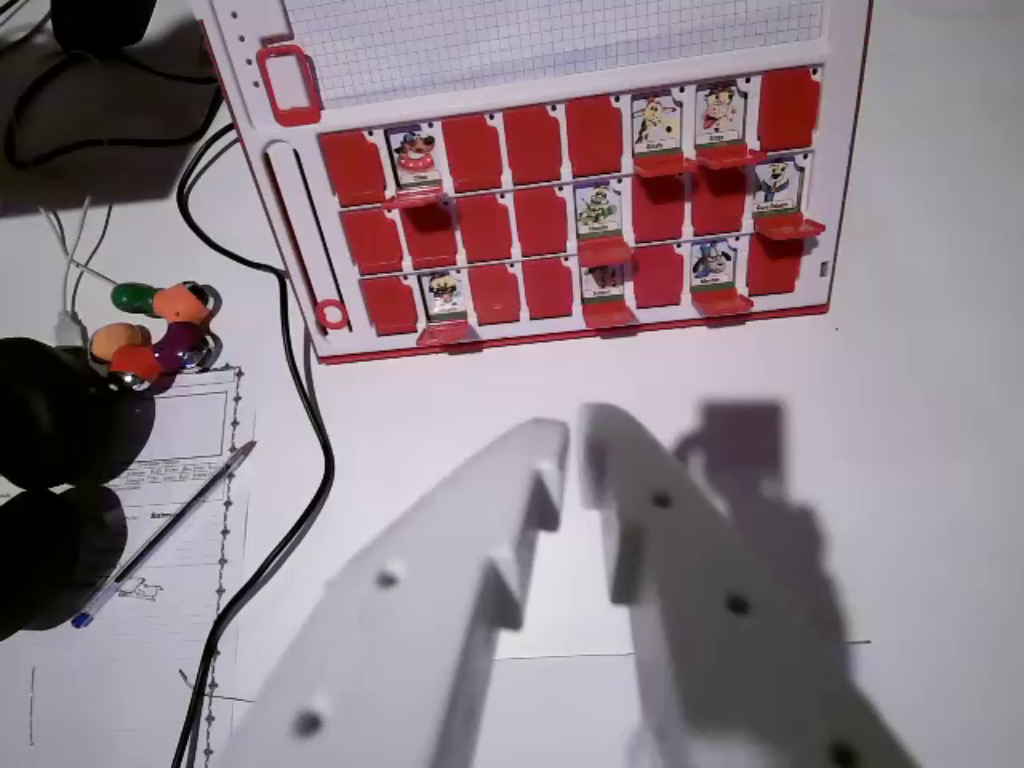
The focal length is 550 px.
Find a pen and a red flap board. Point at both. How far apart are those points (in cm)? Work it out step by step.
Pen: at (160, 535), depth ~ 33.4 cm
Red flap board: at (328, 224), depth ~ 30.6 cm
Difference across the image ~ 21.1 cm
Depth difference = 33.4 - 30.6 = 2.8 cm
Distance = sqrt(difference across the image**2 + depth difference**2) = sqrt(21.1**2 + 2.8**2) = 21.3 cm
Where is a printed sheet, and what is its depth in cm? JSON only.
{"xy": [184, 424], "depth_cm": 35.3}
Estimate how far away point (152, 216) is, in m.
0.402
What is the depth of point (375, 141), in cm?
28.5
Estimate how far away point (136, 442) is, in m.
0.353
